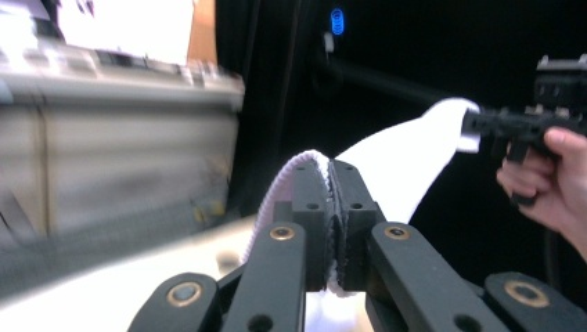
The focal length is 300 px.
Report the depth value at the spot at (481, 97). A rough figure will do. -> About 99 centimeters from the camera.
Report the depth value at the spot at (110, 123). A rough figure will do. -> About 137 centimeters from the camera.
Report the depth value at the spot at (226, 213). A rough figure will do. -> About 178 centimeters from the camera.
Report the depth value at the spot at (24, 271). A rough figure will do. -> About 111 centimeters from the camera.
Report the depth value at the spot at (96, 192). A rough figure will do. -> About 163 centimeters from the camera.
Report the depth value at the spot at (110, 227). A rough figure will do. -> About 144 centimeters from the camera.
